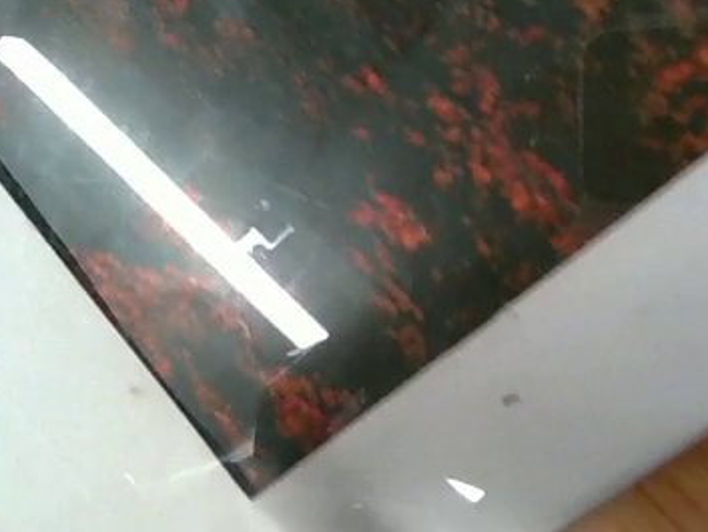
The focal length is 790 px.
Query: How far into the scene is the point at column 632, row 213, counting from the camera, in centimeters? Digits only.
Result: 9.6
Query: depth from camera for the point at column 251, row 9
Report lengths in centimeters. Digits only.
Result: 10.8
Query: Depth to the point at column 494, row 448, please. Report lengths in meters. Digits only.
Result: 0.109
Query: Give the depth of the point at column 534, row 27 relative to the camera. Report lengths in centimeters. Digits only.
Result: 9.6
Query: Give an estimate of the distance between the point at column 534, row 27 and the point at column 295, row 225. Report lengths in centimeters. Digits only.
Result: 4.1
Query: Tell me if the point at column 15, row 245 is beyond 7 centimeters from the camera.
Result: Yes
